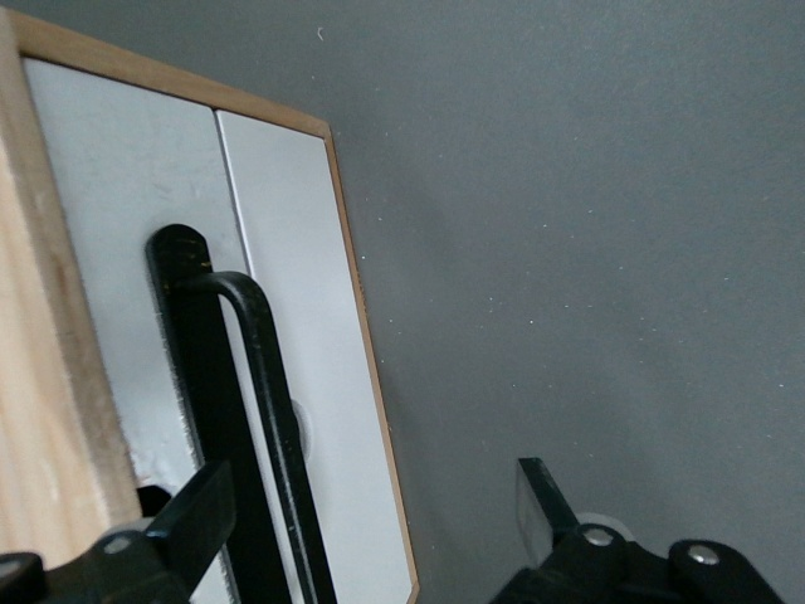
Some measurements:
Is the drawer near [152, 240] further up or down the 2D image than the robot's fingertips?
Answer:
In the 2D image, the drawer near [152, 240] appears further up.
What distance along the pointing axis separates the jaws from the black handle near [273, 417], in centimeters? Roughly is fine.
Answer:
2 centimeters in the pointing direction.
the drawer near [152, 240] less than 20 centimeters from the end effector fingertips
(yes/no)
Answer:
yes
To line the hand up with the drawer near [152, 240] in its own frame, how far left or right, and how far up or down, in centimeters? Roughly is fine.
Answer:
Move 8 centimeters to the left and 9 centimeters up.
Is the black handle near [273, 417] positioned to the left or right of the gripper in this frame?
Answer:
I'm going with left.
